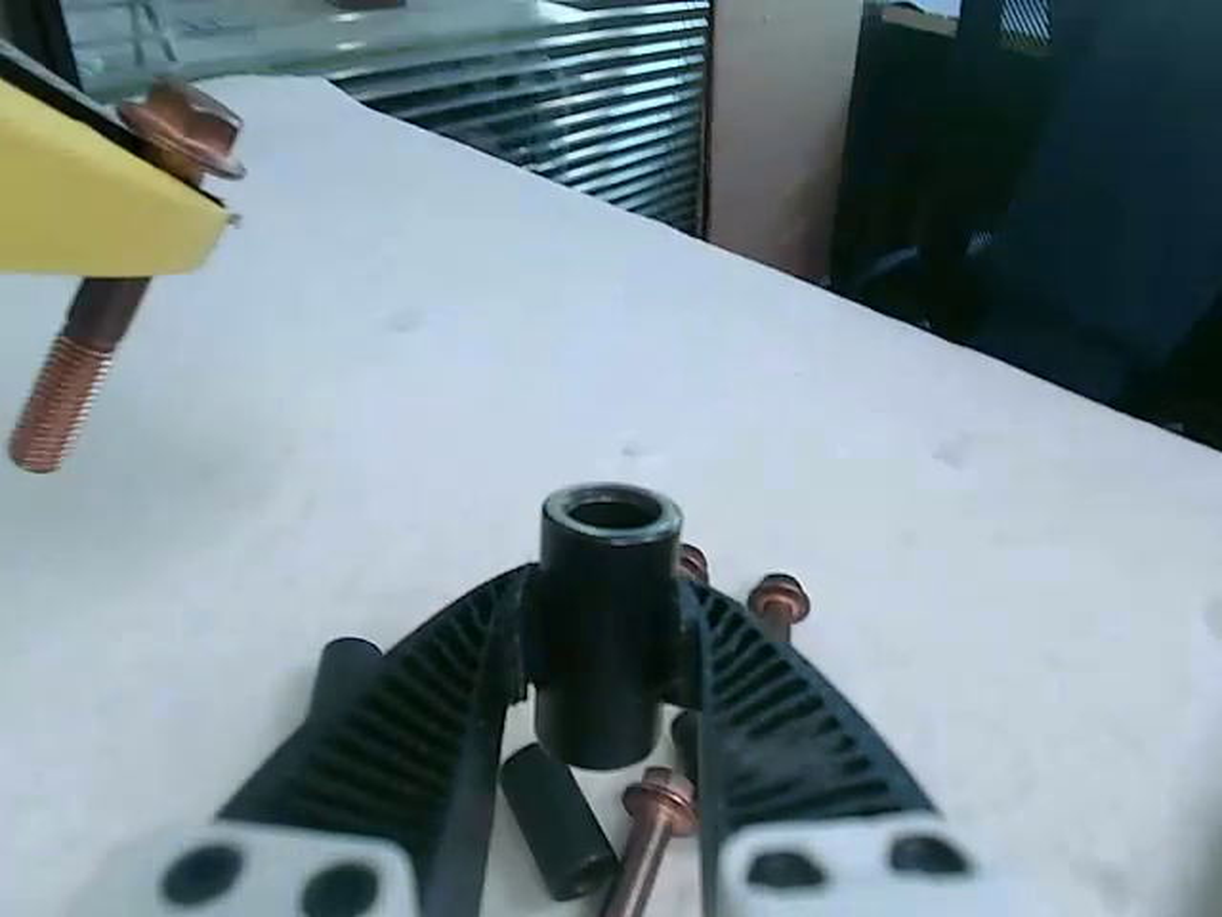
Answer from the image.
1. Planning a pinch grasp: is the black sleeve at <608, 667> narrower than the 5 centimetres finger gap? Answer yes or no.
Yes.
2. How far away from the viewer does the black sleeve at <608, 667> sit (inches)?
Roughly 4.8 inches.
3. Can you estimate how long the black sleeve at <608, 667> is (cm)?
Roughly 4.2 centimetres.
